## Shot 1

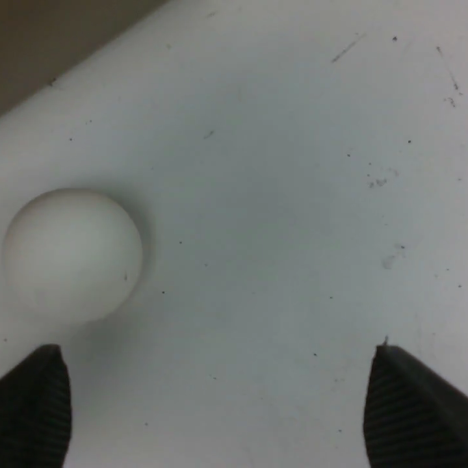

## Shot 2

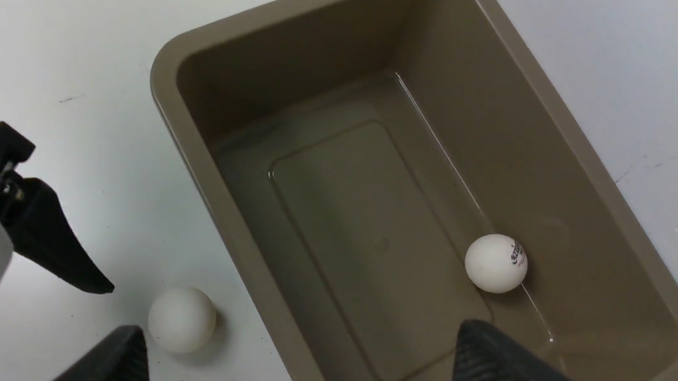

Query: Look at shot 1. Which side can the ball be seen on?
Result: left
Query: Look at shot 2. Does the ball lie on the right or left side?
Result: right
